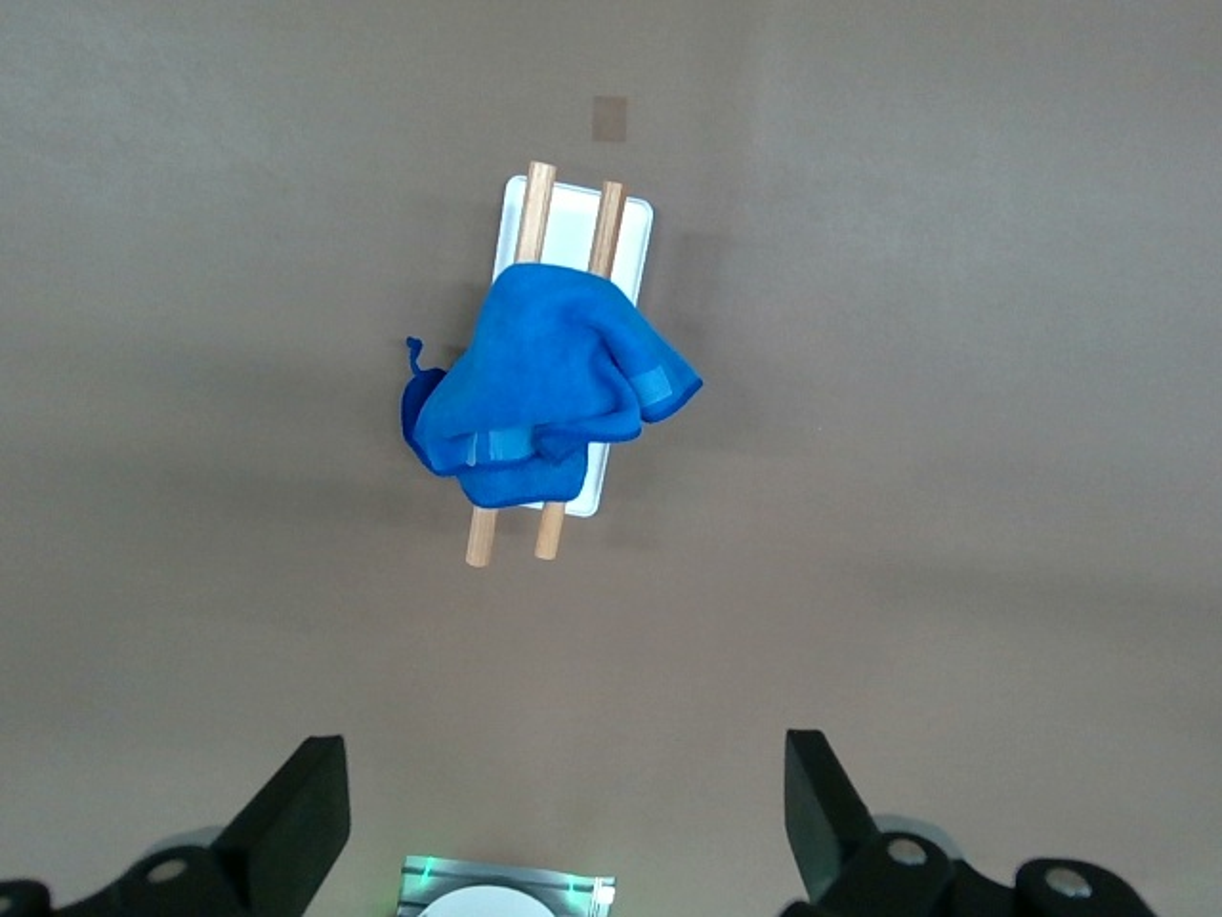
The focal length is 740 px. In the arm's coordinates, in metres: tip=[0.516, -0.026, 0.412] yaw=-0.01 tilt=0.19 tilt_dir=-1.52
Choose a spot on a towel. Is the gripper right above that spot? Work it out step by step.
Towel: at (566, 367)
Spot straight below the gripper: (592, 448)
Gap right in the picture ≈ -0.013 m
Gap up in the picture ≈ 0.048 m
Picture right, in the arm's axes = (cos(yaw), sin(yaw)) = (cos(-0.01), sin(-0.01)) = (1.000, -0.010)
Picture up, in the arm's axes = (-sin(yaw), cos(yaw)) = (0.010, 1.000)
Move = gap right × picture right + gap up × picture up = -0.013 × (1.000, -0.010) + 0.048 × (0.010, 1.000) = (-0.013, 0.048) m
New position = tip + move = (0.516, -0.026) + (-0.013, 0.048) = (0.503, 0.022) m
Length of the move = √((-0.013)² + 0.048²) = 0.050 m
Lined up (within 0.02 m)? 0.050 ≥ 0.02, so no
